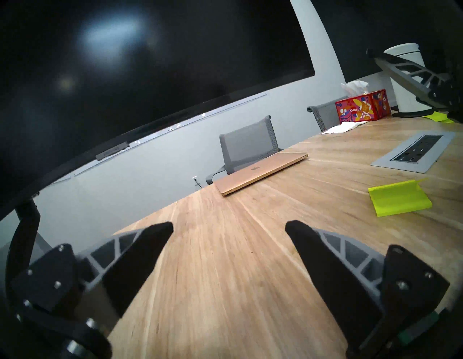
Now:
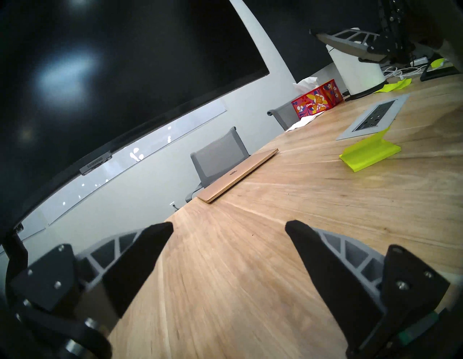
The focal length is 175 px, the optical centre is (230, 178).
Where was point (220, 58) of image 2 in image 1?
[261, 52]
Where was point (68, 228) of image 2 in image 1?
[93, 182]
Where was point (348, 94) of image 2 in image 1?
[396, 110]
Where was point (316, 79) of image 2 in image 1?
[367, 84]
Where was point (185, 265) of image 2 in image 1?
[183, 259]
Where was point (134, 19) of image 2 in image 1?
out of view
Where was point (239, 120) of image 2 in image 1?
[277, 106]
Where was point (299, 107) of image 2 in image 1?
[342, 110]
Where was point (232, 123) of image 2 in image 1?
[269, 111]
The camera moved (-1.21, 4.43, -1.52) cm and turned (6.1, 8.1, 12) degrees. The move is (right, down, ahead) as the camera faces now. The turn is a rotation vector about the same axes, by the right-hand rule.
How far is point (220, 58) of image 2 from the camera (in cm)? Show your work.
In image 1: (261, 52)
Lens distortion: too large to triangulate
Estimated depth ≈ 32.6 cm
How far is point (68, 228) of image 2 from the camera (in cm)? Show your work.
In image 1: (93, 182)
Lens distortion: too large to triangulate
Estimated depth ≈ 183.7 cm
